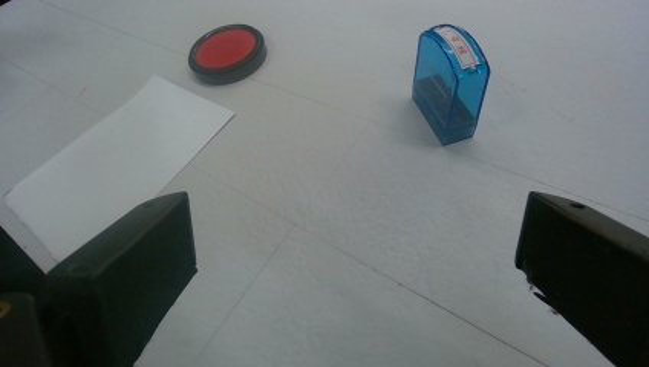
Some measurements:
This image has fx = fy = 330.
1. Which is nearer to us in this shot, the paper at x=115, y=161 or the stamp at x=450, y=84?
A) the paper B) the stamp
B) the stamp
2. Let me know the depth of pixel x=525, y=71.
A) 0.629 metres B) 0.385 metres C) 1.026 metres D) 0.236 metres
D) 0.236 metres
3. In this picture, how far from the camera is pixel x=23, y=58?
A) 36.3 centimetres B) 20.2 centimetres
A) 36.3 centimetres
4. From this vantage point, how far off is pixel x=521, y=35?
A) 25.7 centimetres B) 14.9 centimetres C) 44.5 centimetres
A) 25.7 centimetres
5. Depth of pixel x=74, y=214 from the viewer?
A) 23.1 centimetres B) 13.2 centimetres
A) 23.1 centimetres
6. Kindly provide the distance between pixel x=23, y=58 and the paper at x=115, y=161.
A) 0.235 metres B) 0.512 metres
A) 0.235 metres
